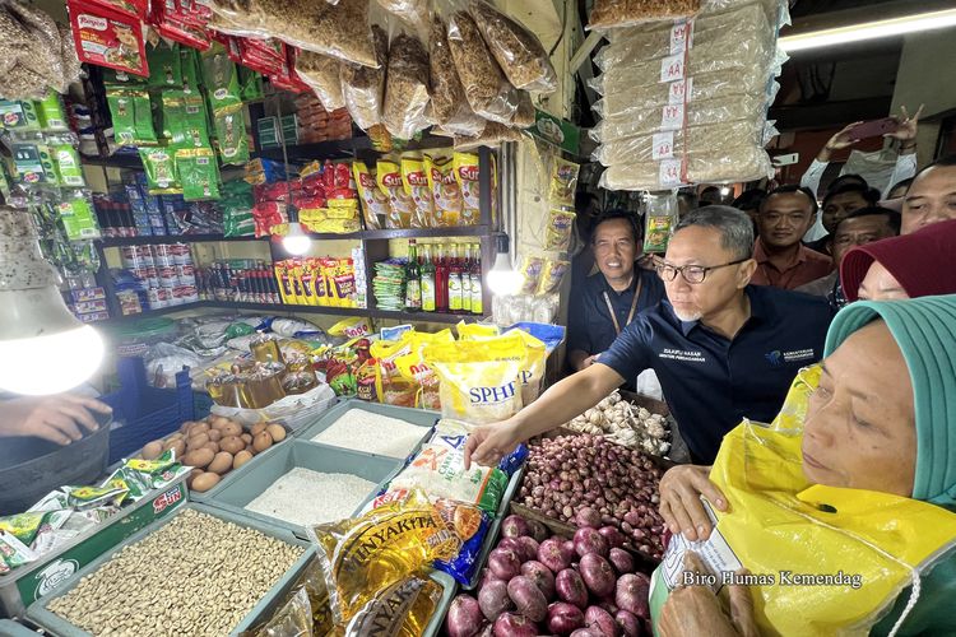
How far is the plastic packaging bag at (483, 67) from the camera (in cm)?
123.1
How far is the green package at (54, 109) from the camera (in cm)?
212.1
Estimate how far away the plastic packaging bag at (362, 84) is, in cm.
130.5
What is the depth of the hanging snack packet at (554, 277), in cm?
238.3
